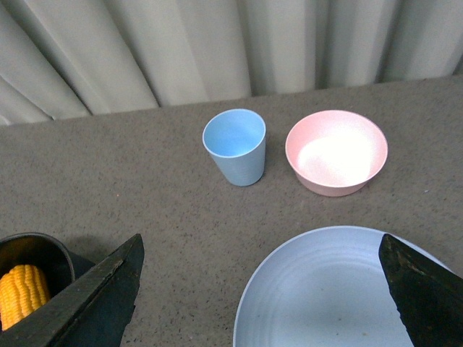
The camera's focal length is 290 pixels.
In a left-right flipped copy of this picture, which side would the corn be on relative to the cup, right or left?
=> right
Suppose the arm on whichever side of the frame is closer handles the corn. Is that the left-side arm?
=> yes
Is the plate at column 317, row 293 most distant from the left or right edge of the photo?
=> left
